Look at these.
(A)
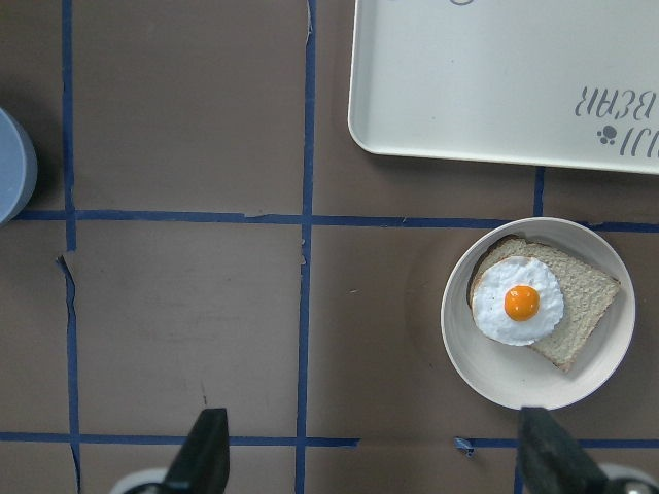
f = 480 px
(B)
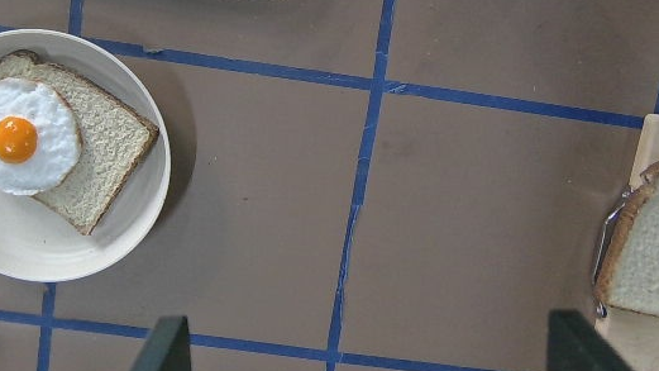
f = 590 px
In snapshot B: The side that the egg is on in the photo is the left.
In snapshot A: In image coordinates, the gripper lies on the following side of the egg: left.
